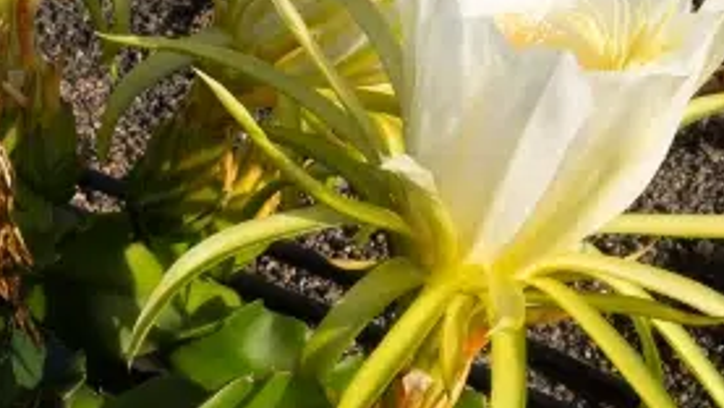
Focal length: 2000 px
<question>Please tell me the depth of the yellow flower center @ (599, 35) as seen from the camera. (in cm)</question>
<answer>70.7 cm</answer>
<question>For this image, determine the depth of the white petal @ (518, 150). (in cm)</question>
<answer>66.5 cm</answer>
<question>Please compute the straight-line distance between the yellow flower center @ (599, 35) and the white petal @ (518, 150). (in cm)</question>
<answer>6.9 cm</answer>
